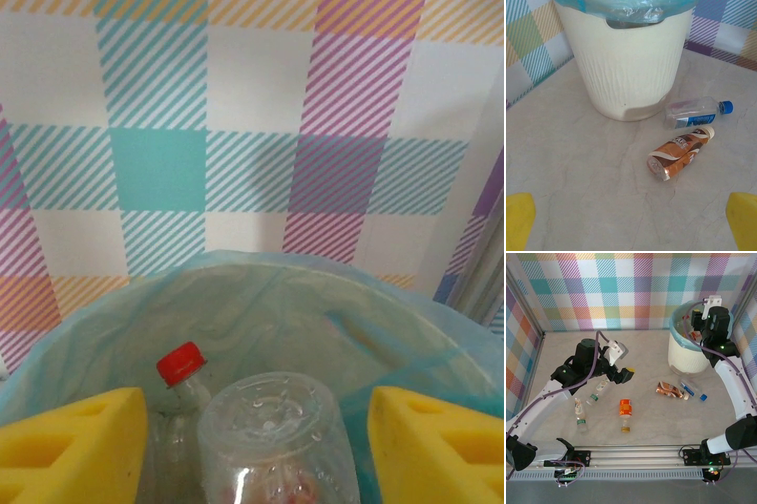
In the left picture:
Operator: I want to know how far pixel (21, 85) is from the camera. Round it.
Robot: 34 centimeters
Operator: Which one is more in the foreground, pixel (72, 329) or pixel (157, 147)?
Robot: Pixel (72, 329)
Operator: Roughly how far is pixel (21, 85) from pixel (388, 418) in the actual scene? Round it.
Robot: 38 centimeters
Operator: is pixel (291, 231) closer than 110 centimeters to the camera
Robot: Yep
